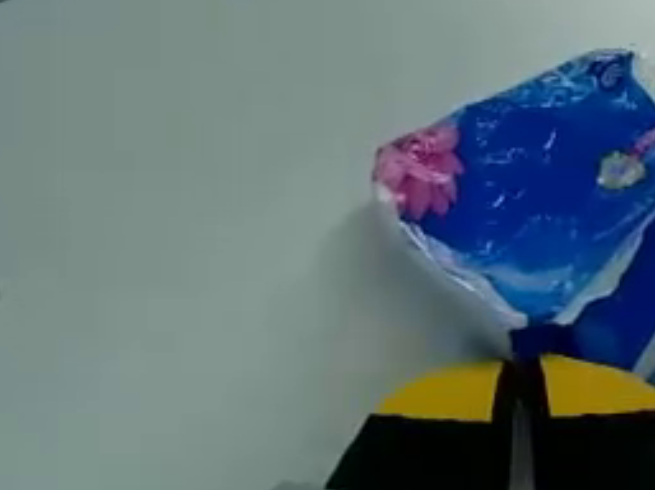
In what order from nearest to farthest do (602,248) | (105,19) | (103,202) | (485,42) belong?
(602,248) < (103,202) < (105,19) < (485,42)

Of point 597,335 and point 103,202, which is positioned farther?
point 103,202

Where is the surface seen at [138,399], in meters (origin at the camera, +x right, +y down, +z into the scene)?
(-0.052, 0.041, 0.132)

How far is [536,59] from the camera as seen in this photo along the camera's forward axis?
0.684 feet

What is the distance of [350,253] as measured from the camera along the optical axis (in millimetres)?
159

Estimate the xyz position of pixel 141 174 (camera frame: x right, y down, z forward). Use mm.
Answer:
(-57, -18, 156)

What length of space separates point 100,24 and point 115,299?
9.6 cm

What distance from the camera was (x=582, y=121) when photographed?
0.146m

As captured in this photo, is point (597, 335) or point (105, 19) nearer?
point (597, 335)

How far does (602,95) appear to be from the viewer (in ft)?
0.493

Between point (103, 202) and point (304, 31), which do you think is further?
point (304, 31)

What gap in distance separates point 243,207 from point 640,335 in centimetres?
12.1

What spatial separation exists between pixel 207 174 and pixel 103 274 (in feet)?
0.145

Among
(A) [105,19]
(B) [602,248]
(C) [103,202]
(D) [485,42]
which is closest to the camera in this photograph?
(B) [602,248]

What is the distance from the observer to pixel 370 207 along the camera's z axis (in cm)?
16.6

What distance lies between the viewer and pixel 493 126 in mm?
144

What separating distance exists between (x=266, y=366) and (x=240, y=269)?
27 mm

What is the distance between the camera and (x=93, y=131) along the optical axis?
0.515 feet

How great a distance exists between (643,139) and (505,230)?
0.059 metres

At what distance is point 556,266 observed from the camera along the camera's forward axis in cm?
12.5

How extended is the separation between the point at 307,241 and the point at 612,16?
0.210 m

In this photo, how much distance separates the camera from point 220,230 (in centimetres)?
15.4

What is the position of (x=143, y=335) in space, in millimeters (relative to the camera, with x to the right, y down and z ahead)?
(-51, 26, 139)
